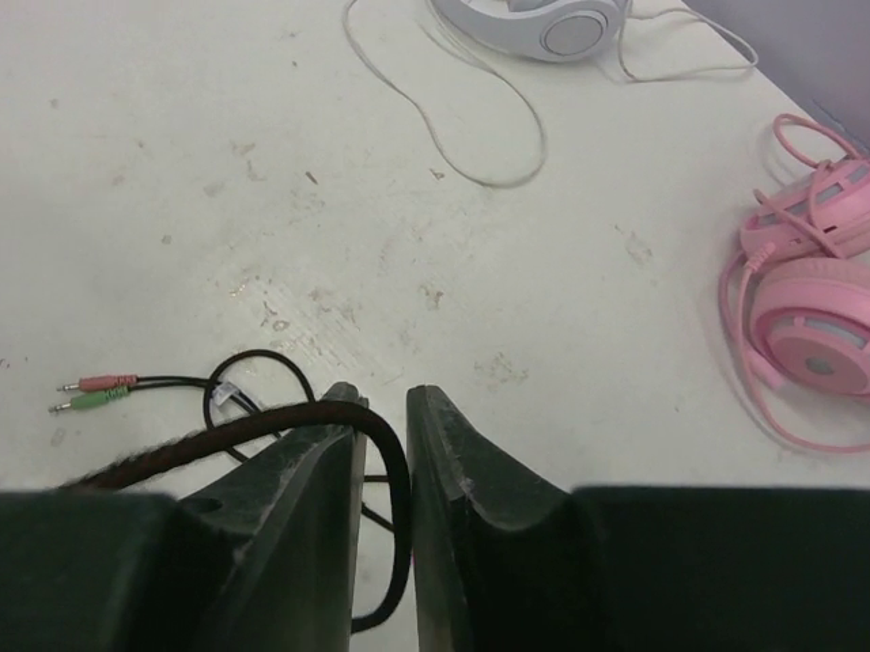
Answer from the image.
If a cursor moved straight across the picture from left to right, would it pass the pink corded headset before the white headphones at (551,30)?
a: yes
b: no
b: no
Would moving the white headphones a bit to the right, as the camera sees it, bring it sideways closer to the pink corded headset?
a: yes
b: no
a: yes
